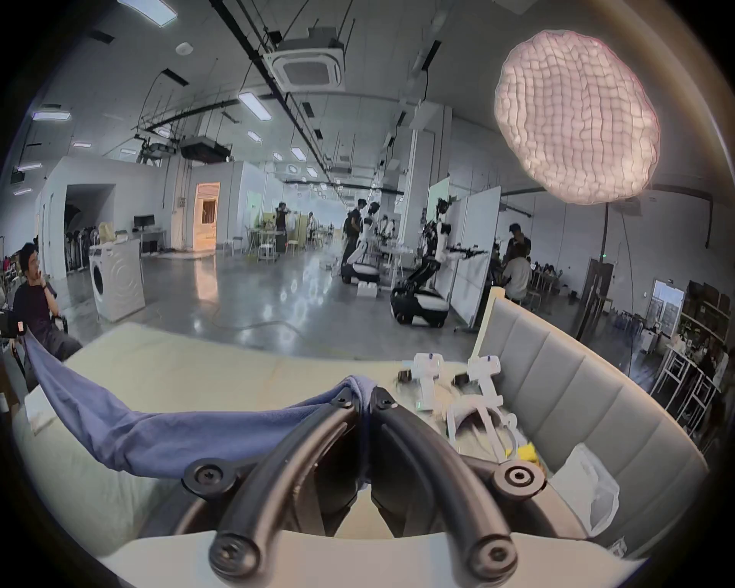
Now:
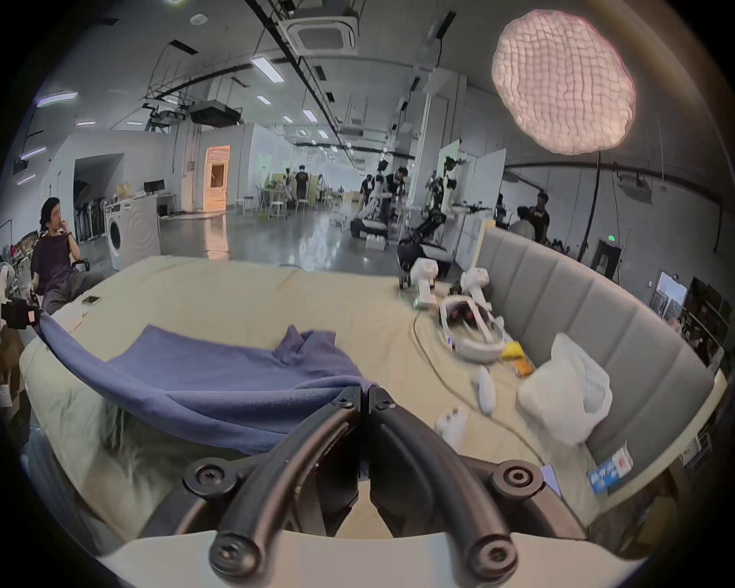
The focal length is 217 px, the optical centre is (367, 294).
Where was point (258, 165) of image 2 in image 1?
[247, 204]
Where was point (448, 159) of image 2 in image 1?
[440, 201]
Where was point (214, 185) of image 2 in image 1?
[205, 221]
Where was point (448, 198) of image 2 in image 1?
[442, 244]
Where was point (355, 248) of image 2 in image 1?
[346, 296]
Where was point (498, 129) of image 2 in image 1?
[485, 159]
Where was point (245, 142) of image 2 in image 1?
[235, 180]
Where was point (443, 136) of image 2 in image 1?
[430, 171]
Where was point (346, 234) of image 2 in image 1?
[337, 279]
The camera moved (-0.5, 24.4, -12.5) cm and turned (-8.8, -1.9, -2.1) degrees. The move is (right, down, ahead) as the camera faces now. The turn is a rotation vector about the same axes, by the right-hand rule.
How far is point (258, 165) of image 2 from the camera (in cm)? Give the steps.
Same point in image 1: (247, 204)
Lens distortion: too large to triangulate
Depth ≈ 564.4 cm
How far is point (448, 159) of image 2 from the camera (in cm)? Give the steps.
Same point in image 1: (440, 201)
Lens distortion: too large to triangulate
Depth ≈ 219.1 cm
